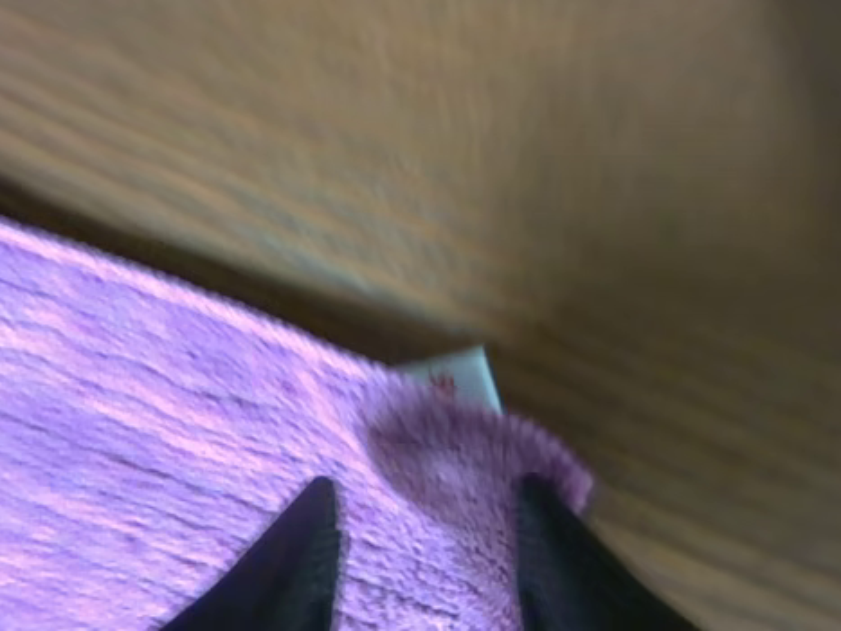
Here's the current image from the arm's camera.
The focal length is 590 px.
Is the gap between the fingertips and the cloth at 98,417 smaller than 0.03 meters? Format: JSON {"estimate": false}
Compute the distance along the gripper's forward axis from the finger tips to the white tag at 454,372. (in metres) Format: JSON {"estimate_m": 0.030}
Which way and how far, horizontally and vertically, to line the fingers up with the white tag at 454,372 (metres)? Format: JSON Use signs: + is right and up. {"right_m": 0.007, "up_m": 0.010}
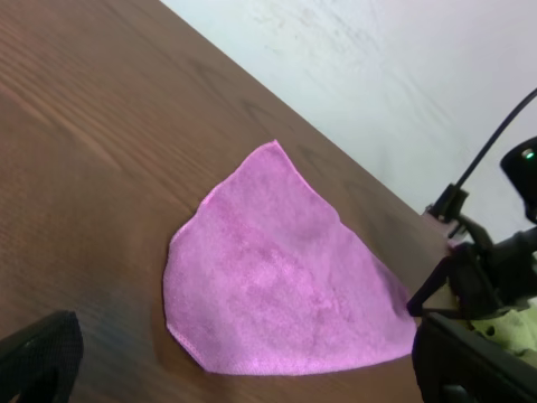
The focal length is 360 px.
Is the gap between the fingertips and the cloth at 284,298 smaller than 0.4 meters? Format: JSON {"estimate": true}
